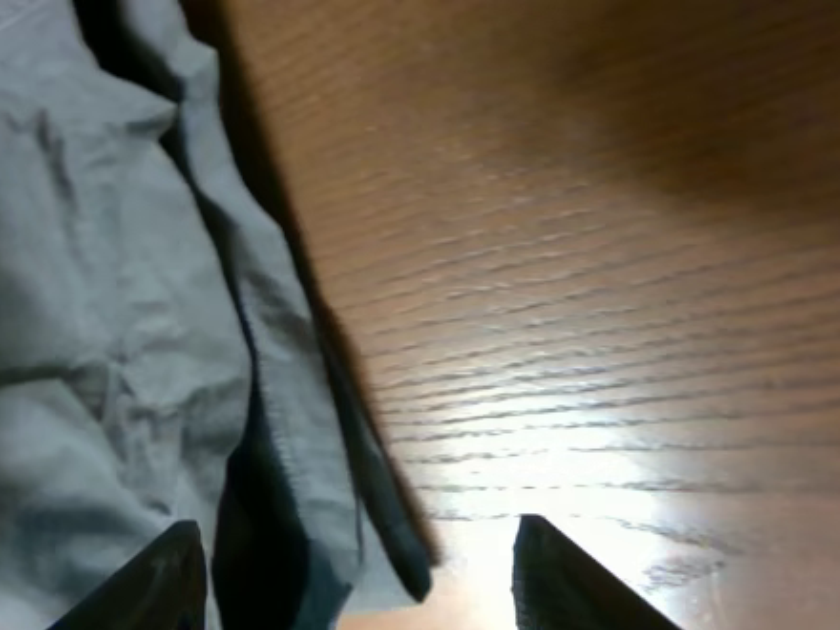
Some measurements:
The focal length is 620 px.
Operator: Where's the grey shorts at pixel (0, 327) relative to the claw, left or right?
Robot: left
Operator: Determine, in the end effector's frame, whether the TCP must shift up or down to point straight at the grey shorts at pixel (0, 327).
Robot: down
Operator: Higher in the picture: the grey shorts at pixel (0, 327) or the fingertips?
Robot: the grey shorts at pixel (0, 327)
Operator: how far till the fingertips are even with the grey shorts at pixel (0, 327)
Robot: about 162 mm
